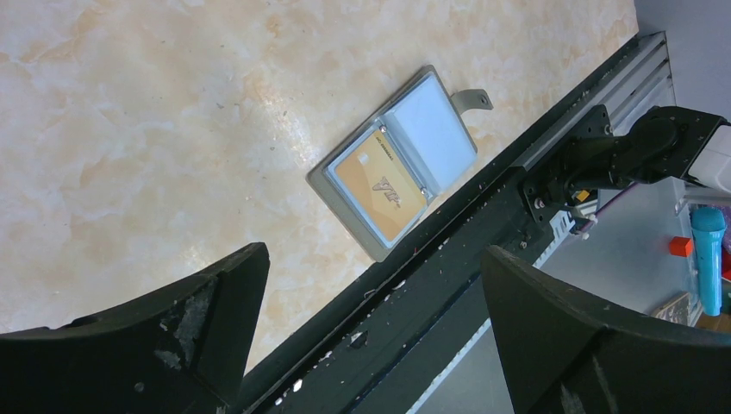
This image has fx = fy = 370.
Is the spot at (467, 245) out past 30 centimetres from the camera? Reply YES or NO.
YES.
What's the camera's distance to the spot at (417, 65) in cm?
34.3 centimetres from the camera.
In this picture, how far from the camera is the spot at (451, 34) in cm?
36.0 centimetres or so.
What distance is the spot at (480, 312) from the camera at in cm?
Maybe 41.3 centimetres.
Estimate depth: the spot at (614, 321). [cm]
Looks like 7.4 centimetres.
If you measured from the camera, how much farther would the spot at (401, 110) be than the spot at (85, 91) in cm?
Depth difference is 10.4 centimetres.
Estimate the real-world distance between the spot at (467, 245) and the spot at (417, 65). [cm]
19.0 centimetres or so.
